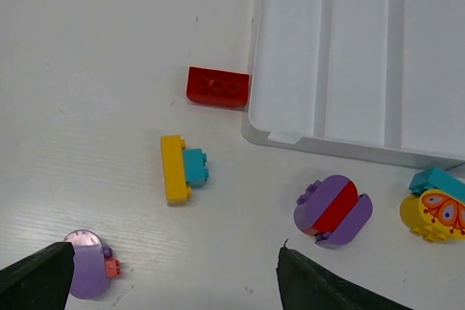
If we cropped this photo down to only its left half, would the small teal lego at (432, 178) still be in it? No
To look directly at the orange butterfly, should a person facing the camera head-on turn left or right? Left
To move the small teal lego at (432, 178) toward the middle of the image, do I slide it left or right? Left
